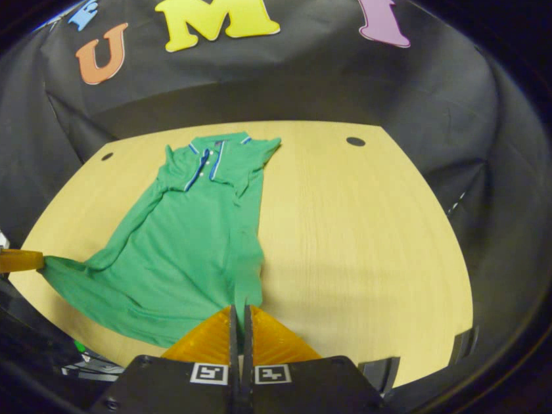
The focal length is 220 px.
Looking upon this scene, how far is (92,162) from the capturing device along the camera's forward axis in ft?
1.83

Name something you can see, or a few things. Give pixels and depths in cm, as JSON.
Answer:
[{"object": "shirt", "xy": [190, 238], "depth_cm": 31.5}, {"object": "table", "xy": [361, 238], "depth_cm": 31.5}]

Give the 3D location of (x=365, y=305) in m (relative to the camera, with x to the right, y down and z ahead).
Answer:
(0.125, 0.145, 0.236)

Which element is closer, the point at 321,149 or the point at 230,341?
the point at 230,341

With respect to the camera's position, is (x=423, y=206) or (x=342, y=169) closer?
(x=423, y=206)

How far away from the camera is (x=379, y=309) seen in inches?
9.02

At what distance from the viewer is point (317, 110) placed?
59.2 cm

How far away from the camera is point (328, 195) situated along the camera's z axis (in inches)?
15.17

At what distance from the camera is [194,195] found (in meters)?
0.39

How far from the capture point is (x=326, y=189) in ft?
1.30

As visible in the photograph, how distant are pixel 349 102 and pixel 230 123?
1.300 feet

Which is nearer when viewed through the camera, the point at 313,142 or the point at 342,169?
the point at 342,169

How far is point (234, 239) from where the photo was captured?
0.31m

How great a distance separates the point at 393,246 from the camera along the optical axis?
301 millimetres

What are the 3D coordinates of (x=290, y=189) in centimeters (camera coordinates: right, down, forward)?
(2.9, -3.7, 39.8)

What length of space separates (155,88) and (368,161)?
26.72 inches

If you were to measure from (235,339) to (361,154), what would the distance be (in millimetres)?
520

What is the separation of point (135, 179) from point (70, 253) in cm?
26.9
